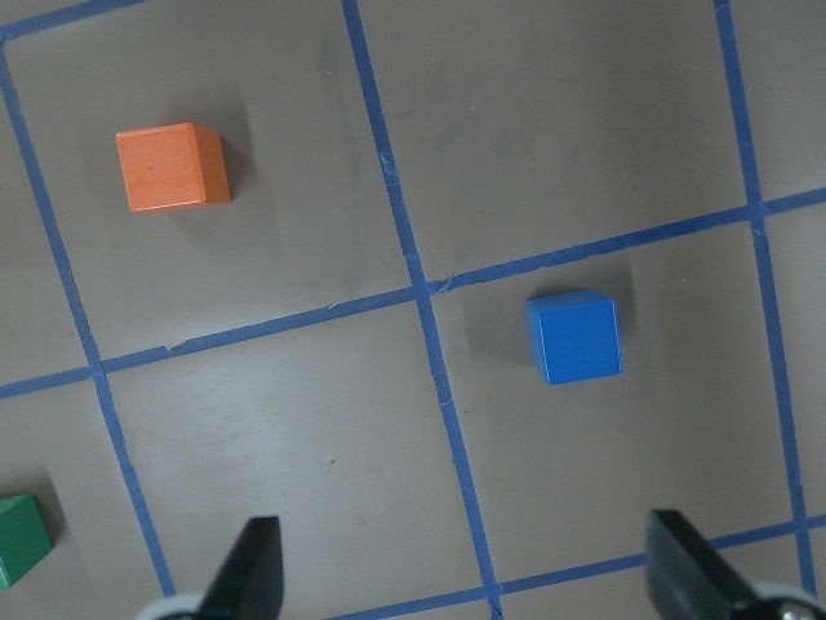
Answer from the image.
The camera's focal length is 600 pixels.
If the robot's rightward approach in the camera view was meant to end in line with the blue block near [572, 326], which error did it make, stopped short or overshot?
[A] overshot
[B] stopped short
B
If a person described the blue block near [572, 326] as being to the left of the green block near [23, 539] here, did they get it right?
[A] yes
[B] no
B
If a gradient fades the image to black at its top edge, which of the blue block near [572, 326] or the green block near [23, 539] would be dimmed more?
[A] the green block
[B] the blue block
B
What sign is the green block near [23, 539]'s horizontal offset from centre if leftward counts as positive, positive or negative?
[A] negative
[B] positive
B
